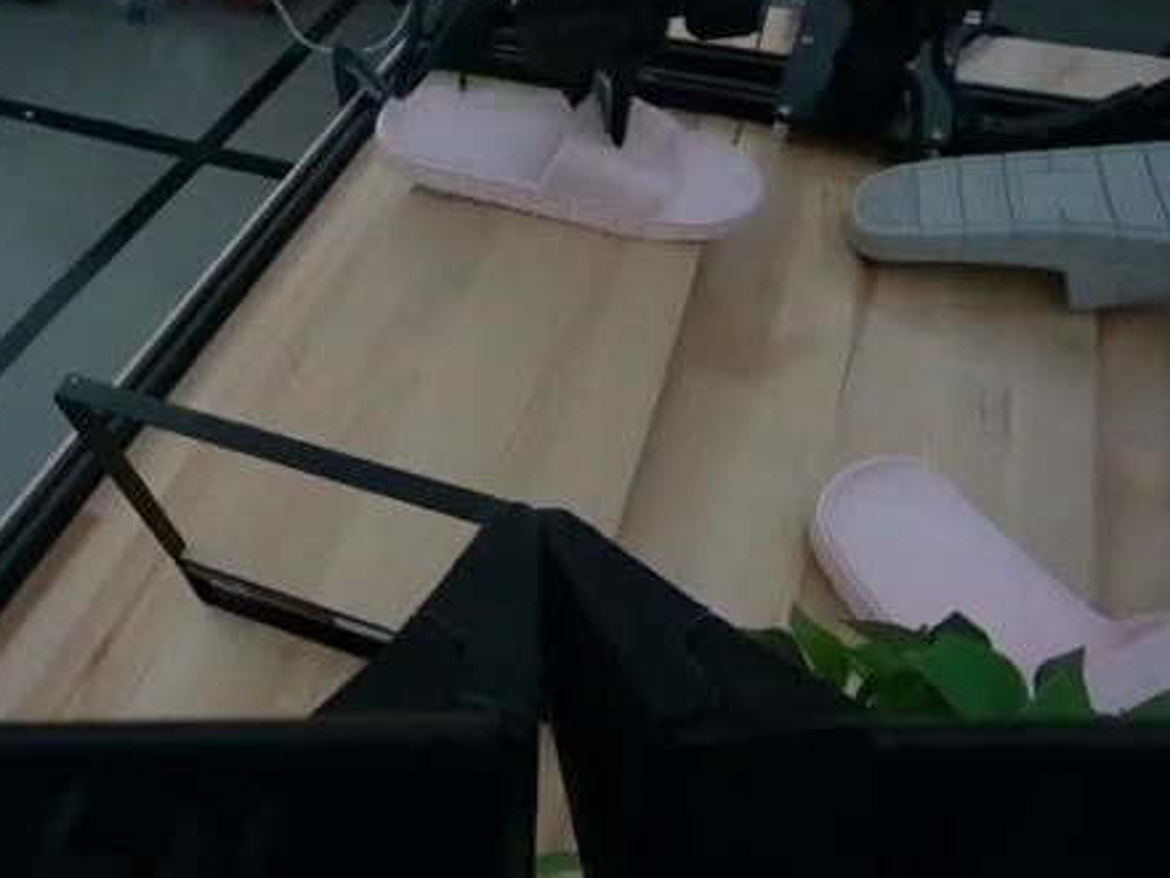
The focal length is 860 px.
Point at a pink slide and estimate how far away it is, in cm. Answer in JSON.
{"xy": [495, 145], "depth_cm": 56.1}
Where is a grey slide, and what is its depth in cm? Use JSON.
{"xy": [1152, 216], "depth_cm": 49.7}
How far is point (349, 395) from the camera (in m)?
0.487
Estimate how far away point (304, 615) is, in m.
0.419
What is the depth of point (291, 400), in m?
0.511
